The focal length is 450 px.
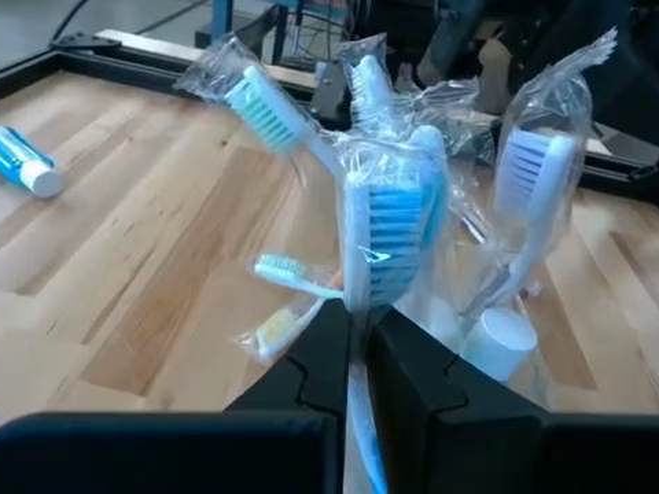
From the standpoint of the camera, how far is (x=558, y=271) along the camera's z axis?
386 millimetres

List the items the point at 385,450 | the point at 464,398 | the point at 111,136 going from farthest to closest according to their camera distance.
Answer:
the point at 111,136 → the point at 385,450 → the point at 464,398

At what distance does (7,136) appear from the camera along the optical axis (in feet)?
1.123

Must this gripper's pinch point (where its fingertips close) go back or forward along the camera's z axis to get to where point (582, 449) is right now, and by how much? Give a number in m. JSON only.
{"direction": "back", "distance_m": 0.074}

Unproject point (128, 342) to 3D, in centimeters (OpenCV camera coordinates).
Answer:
(-11.4, 5.4, 24.6)

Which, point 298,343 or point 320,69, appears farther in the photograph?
point 320,69

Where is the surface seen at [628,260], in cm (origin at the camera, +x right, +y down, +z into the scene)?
(27.9, 1.2, 42.3)

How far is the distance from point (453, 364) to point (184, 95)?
0.525 m

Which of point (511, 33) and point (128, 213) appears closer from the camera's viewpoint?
point (511, 33)

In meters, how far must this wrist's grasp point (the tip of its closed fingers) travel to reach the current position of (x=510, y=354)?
0.089

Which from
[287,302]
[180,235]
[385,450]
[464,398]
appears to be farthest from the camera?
[180,235]

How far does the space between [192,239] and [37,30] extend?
3.343 meters

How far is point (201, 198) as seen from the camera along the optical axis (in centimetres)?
36.6

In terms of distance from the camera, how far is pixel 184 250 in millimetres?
315

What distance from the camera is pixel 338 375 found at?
0.068m

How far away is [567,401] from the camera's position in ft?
0.911

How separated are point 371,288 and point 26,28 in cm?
363.0

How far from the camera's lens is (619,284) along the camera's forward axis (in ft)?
1.271

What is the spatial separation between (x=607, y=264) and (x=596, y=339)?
11.4 centimetres

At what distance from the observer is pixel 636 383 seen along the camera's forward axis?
11.82 inches

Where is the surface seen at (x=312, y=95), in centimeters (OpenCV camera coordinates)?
(-2.2, -18.6, 54.7)

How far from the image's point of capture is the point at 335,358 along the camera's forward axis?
0.074 meters

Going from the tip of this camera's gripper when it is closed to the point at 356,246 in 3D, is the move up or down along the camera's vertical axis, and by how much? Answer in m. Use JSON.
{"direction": "up", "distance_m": 0.020}

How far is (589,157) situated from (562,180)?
20.40 inches

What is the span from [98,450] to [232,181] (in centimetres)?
37.7

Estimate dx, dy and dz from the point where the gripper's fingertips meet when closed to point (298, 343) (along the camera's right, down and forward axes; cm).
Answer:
(-1.2, -0.2, -2.9)

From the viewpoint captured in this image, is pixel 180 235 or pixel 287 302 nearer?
pixel 287 302
